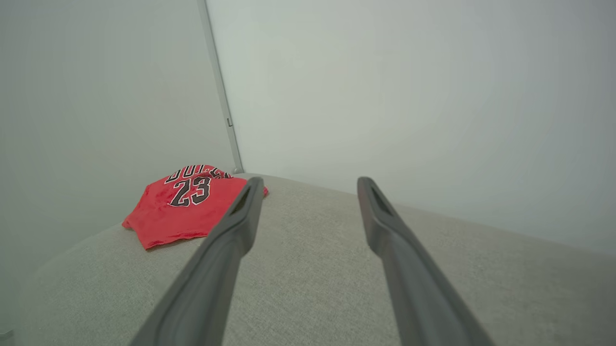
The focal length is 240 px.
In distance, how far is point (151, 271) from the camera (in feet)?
1.080

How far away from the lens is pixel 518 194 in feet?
1.549

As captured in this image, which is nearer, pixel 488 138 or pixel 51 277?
pixel 51 277

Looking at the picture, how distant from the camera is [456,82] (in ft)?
1.558

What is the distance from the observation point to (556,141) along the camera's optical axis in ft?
1.343

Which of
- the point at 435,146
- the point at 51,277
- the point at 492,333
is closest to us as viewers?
the point at 492,333

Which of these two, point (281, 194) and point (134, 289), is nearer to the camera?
point (134, 289)

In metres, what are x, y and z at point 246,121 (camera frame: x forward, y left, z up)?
(0.928, 0.240, 0.195)

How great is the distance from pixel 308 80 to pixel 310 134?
0.528 ft

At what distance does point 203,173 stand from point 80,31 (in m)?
0.509

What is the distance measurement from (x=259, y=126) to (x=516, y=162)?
0.758m

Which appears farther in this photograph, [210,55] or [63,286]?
[210,55]

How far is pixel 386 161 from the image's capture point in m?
0.626

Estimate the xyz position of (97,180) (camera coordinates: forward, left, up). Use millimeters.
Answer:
(664, 609, -30)

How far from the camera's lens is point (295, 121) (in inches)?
30.45

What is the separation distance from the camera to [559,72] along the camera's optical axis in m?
0.378

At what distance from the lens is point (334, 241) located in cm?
34.7

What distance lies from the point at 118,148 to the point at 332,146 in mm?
648

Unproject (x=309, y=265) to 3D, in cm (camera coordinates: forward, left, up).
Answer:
(30.9, -0.3, -12.5)

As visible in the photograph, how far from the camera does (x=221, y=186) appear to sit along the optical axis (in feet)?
1.766

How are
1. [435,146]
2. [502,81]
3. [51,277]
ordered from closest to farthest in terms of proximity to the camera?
[51,277] < [502,81] < [435,146]

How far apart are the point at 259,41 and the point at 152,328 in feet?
2.765

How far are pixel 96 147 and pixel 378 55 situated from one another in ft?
2.638
